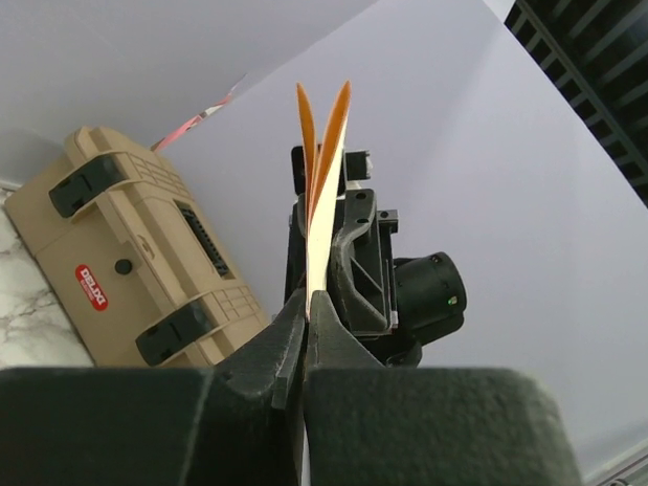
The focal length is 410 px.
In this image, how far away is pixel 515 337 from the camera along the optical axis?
2.585 feet

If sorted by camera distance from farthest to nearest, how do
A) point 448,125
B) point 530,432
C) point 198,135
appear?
point 198,135 > point 448,125 > point 530,432

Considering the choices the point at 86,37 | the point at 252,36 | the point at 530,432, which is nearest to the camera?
the point at 530,432

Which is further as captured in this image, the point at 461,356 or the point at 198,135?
the point at 198,135

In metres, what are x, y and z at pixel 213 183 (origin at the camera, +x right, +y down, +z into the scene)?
(-0.240, -0.128, 0.892)

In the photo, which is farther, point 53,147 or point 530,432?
point 53,147

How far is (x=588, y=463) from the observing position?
2.478 ft

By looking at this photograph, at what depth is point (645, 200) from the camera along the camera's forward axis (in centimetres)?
242.6

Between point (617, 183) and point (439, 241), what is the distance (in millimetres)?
357

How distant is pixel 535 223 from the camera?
796 mm

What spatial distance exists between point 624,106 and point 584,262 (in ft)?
7.13

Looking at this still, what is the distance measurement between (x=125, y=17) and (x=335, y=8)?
0.42m

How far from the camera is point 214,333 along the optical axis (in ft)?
1.92

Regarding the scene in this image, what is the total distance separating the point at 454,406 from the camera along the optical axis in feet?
0.10

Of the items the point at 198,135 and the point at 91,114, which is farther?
the point at 198,135

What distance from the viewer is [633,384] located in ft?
2.47

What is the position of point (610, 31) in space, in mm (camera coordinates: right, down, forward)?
(1610, -1184, 2265)

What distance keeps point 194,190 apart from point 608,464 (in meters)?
0.98

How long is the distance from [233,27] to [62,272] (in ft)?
1.65

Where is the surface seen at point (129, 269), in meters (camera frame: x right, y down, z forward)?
(-0.290, 0.040, 0.613)

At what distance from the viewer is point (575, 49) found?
253.1cm

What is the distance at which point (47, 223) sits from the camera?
0.64 meters

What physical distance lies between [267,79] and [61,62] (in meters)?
0.41
